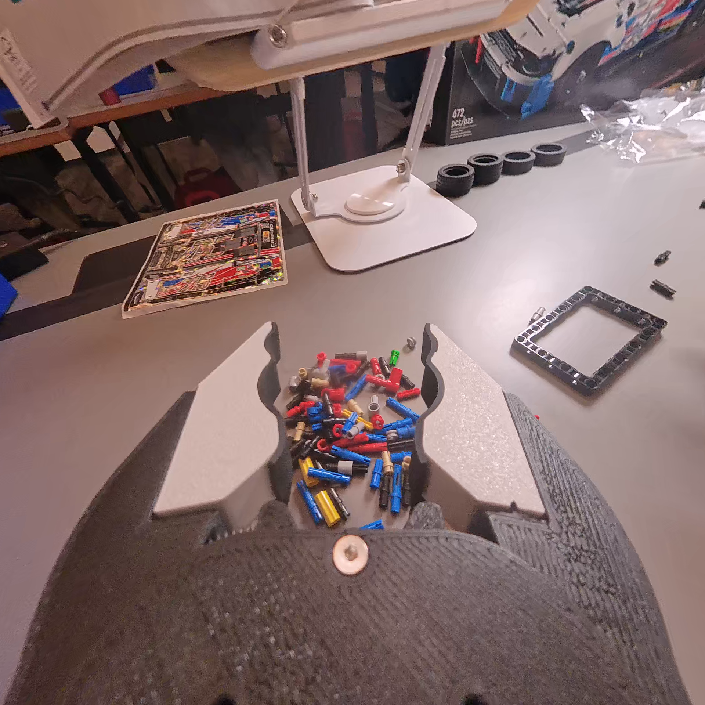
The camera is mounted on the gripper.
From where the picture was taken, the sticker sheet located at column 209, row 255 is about 34.2 cm away.
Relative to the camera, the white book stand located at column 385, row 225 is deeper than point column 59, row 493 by 15.2 cm.
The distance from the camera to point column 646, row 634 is 4.5 cm.
